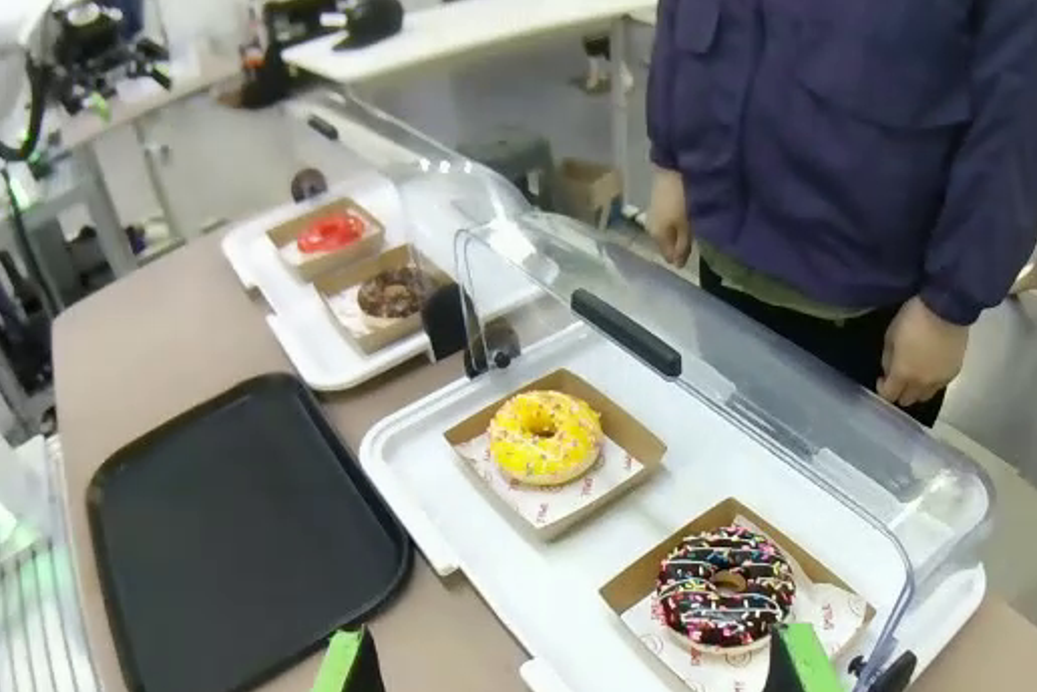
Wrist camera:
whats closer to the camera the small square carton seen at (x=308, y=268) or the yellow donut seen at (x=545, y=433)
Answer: The yellow donut
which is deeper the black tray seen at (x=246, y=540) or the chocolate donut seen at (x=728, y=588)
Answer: The black tray
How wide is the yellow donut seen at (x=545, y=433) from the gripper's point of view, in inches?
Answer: 3.6 in
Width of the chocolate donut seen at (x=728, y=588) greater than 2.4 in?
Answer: Yes
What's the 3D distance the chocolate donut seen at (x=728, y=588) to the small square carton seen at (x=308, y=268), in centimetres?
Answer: 66.4 cm
